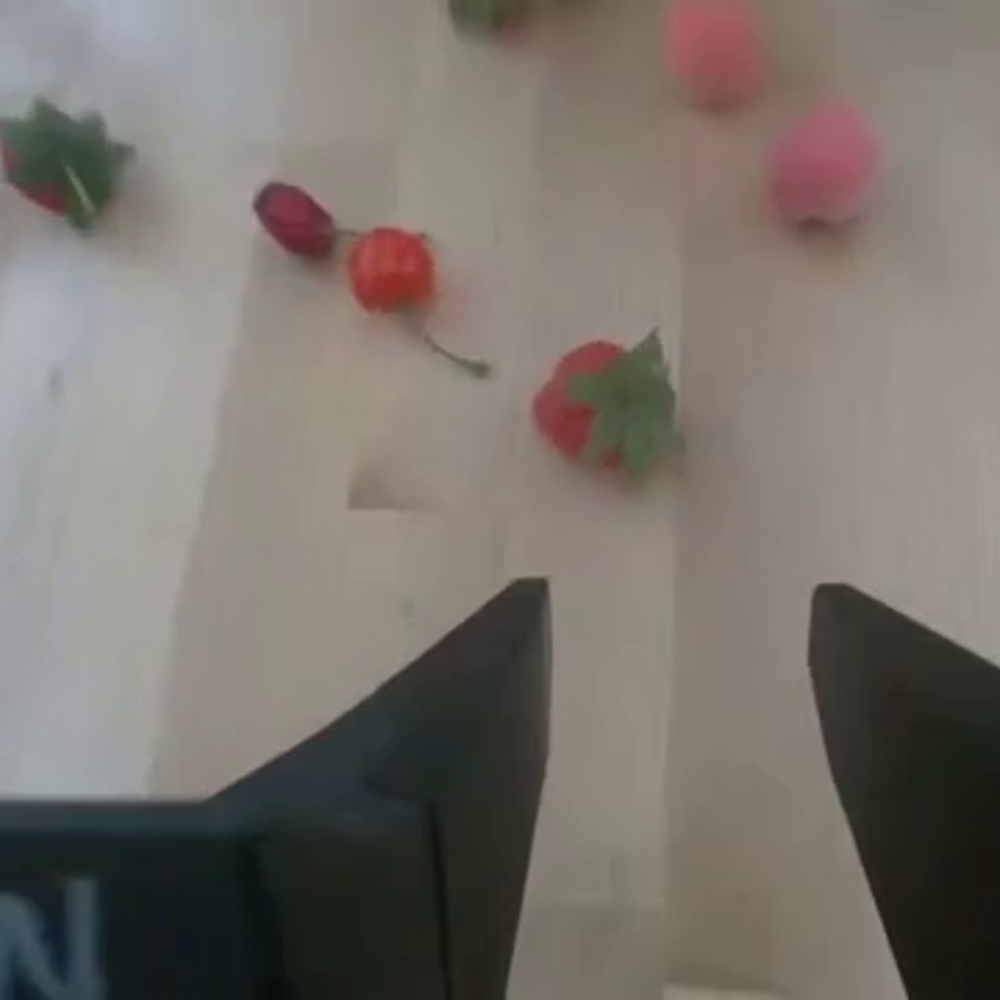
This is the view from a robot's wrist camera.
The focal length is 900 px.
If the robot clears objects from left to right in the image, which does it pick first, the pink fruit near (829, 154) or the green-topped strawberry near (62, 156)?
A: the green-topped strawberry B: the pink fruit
A

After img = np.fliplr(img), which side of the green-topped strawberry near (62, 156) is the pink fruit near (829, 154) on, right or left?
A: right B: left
B

